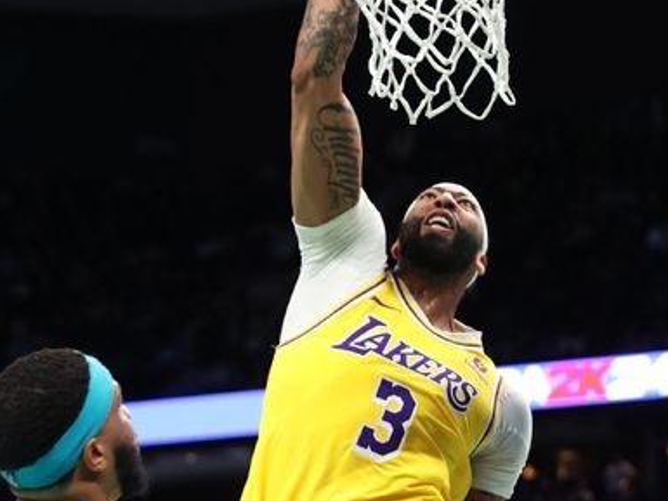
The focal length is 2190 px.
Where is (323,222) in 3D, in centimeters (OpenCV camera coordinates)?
(-3, -8, 600)

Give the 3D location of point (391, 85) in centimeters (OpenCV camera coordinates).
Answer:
(16, -46, 615)

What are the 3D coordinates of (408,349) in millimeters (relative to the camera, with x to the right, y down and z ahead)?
(201, 267, 5914)

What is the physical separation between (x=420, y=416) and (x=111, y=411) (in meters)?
1.93

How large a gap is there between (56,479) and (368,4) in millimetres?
2337

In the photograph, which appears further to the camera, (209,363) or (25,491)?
(209,363)

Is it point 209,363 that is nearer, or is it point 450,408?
point 450,408

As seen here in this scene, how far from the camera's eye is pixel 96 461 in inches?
157

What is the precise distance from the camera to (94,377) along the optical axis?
13.2 ft

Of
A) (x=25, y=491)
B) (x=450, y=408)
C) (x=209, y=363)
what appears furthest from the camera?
(x=209, y=363)

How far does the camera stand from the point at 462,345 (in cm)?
606

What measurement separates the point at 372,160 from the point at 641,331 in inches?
277

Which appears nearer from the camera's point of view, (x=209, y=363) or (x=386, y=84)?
(x=386, y=84)

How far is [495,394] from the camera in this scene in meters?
6.04

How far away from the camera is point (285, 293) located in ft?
93.6

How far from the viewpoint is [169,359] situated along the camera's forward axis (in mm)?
27270

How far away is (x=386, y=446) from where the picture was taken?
18.9 ft

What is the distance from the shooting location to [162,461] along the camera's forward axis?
2796cm

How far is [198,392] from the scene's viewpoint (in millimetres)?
25953

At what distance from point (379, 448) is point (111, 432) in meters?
1.84

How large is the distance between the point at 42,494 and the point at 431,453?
2.02 meters

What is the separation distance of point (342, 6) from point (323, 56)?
0.17 meters

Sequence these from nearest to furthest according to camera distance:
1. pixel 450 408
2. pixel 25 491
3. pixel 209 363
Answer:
pixel 25 491
pixel 450 408
pixel 209 363
